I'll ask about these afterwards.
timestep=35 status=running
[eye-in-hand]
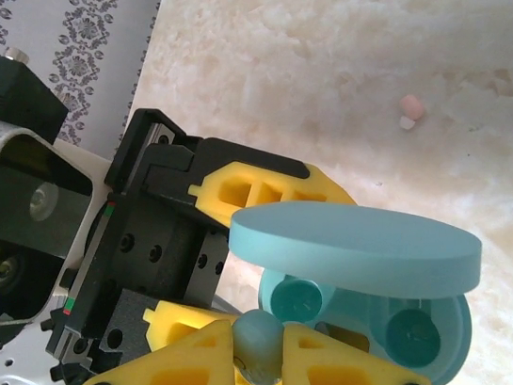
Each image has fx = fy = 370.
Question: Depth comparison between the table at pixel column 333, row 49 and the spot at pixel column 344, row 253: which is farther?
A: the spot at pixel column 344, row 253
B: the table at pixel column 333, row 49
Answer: B

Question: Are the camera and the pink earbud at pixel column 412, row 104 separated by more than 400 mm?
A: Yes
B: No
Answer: B

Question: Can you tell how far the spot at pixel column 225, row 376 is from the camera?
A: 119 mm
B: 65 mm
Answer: B

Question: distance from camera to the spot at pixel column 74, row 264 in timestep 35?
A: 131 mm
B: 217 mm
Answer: A

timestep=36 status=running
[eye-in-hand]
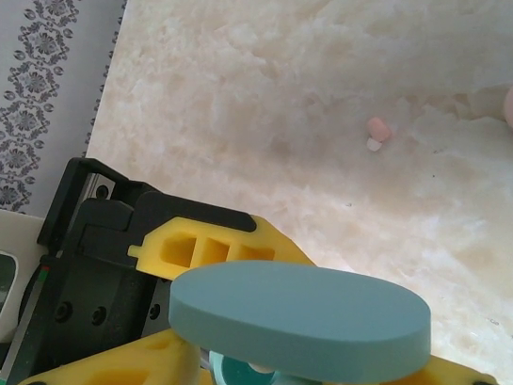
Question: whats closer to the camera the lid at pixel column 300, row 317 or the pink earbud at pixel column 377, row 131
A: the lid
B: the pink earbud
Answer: A

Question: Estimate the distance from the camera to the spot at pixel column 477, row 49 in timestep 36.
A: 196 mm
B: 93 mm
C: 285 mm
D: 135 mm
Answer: C

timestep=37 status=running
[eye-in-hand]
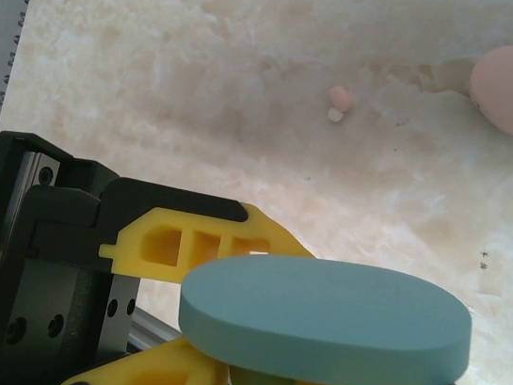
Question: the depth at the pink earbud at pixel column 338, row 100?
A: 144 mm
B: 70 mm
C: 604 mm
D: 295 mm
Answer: D

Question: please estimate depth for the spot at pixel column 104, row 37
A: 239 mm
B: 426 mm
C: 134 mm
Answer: B

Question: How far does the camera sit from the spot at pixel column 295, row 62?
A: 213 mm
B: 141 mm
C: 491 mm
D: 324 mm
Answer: D

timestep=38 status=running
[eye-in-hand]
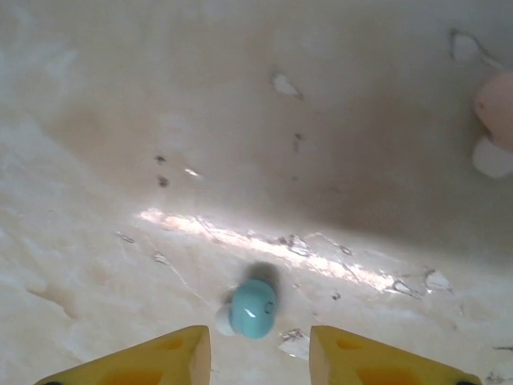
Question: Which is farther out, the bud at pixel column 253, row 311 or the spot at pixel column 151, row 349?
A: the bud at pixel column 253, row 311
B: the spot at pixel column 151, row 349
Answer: A

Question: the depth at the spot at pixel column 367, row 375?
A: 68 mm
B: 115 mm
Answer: A

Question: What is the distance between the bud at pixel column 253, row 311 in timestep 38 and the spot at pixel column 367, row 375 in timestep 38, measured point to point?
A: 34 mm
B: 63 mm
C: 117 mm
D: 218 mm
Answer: B

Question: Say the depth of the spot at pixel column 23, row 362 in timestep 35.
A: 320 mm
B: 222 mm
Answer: A

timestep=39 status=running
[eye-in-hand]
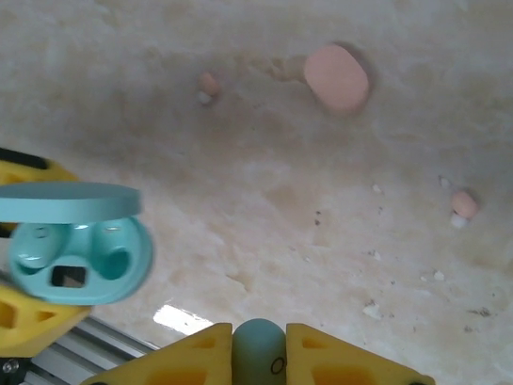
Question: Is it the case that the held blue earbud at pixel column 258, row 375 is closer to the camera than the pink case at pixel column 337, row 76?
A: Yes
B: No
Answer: A

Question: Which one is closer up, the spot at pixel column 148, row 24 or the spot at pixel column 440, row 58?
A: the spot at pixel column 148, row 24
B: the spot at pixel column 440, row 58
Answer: B

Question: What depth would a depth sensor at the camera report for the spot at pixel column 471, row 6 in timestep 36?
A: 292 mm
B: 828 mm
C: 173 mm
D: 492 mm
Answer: A

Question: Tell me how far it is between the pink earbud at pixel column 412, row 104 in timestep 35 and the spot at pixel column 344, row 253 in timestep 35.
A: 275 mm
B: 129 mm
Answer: A

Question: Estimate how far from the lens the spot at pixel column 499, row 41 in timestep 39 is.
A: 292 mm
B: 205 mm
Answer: A

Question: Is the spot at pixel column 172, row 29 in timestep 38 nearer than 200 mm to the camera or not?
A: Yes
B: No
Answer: A

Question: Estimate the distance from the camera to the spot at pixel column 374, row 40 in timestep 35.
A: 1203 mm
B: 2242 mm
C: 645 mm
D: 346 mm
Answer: D

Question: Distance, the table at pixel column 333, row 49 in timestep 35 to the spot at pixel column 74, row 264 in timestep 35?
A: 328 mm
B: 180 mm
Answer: A

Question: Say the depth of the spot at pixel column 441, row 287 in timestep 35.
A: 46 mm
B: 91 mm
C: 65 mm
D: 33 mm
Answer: C

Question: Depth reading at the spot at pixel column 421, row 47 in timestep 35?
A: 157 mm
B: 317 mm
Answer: B

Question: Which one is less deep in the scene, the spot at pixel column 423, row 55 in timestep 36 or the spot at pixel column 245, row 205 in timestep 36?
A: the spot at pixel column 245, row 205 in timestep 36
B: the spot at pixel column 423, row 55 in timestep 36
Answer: B

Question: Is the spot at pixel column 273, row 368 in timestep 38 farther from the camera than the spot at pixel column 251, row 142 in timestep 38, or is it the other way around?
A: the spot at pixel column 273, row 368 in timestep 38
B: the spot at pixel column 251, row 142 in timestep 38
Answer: A

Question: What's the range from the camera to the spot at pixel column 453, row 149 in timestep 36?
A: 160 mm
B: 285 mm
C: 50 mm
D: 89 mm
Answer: B

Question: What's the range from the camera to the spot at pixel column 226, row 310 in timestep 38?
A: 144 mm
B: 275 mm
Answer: A

